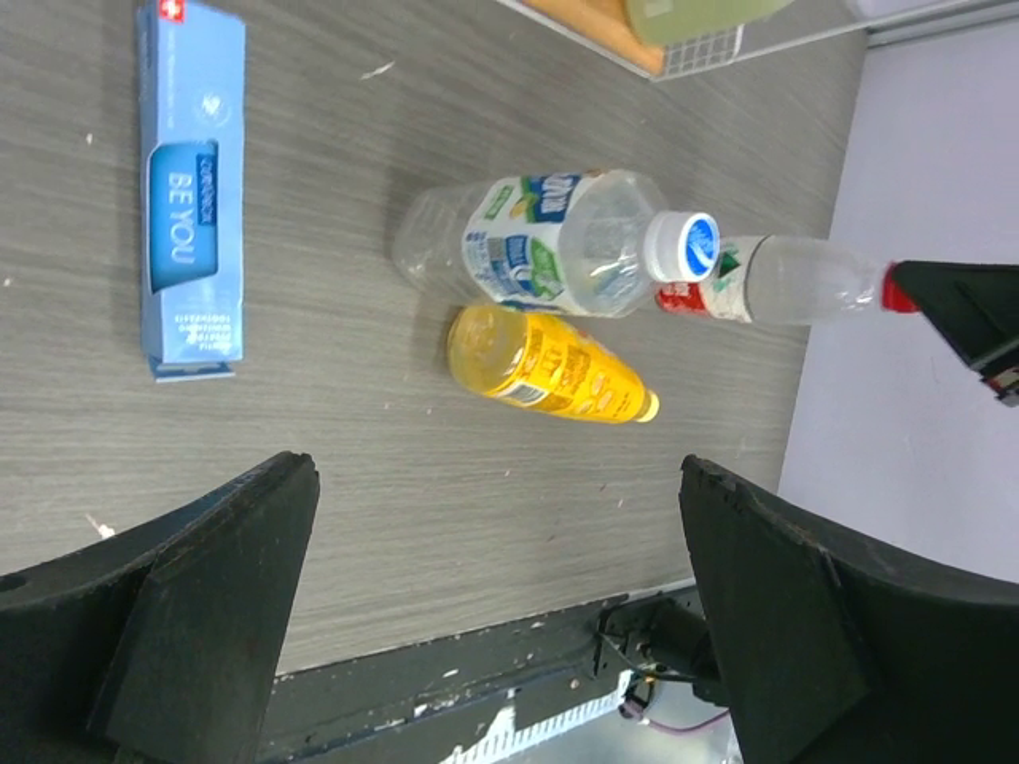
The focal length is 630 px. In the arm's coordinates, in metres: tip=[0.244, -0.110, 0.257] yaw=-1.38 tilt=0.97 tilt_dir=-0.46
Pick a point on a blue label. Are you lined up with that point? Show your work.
Blue label: at (182, 171)
Where the gripper would land if it went straight down: (209, 370)
Gap right in the picture ≈ -0.006 m
Gap up in the picture ≈ 0.094 m
Picture right, in the arm's axes = (cos(yaw), sin(yaw)) = (cos(-1.38), sin(-1.38)) = (0.190, -0.982)
Picture up, in the arm's axes = (-sin(yaw), cos(yaw)) = (0.982, 0.190)
Move = gap right · picture right + gap up · picture up = -0.006 · (0.190, -0.982) + 0.094 · (0.982, 0.190) = (0.091, 0.024) m
Target = tip + move = (0.244, -0.110) + (0.091, 0.024) = (0.335, -0.086) m
Length of the move = √(0.091² + 0.024²) = 0.094 m
Lined up (within 0.02 m)? 0.094 ≥ 0.02, so no
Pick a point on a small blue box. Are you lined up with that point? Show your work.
Small blue box: at (188, 40)
Where the gripper would land if it went straight down: (209, 370)
Gap right in the picture ≈ -0.003 m
Gap up in the picture ≈ 0.148 m
Picture right, in the arm's axes = (cos(yaw), sin(yaw)) = (cos(-1.38), sin(-1.38)) = (0.190, -0.982)
Picture up, in the arm's axes = (-sin(yaw), cos(yaw)) = (0.982, 0.190)
Move = gap right · picture right + gap up · picture up = -0.003 · (0.190, -0.982) + 0.148 · (0.982, 0.190) = (0.145, 0.031) m
Target = tip + move = (0.244, -0.110) + (0.145, 0.031) = (0.389, -0.079) m
Length of the move = √(0.145² + 0.031²) = 0.148 m
Lined up (within 0.02 m)? 0.148 ≥ 0.02, so no
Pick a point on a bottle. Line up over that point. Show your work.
Bottle: at (578, 245)
Where the gripper would land if it went straight down: (209, 370)
Gap right in the picture ≈ 0.119 m
Gap up in the picture ≈ 0.059 m
Picture right, in the arm's axes = (cos(yaw), sin(yaw)) = (cos(-1.38), sin(-1.38)) = (0.190, -0.982)
Picture up, in the arm's axes = (-sin(yaw), cos(yaw)) = (0.982, 0.190)
Move = gap right · picture right + gap up · picture up = 0.119 · (0.190, -0.982) + 0.059 · (0.982, 0.190) = (0.081, -0.106) m
Target = tip + move = (0.244, -0.110) + (0.081, -0.106) = (0.325, -0.216) m
Length of the move = √(0.081² + (-0.106)²) = 0.133 m
Lined up to begin with (within 0.02 m)? 0.133 ≥ 0.02, so no
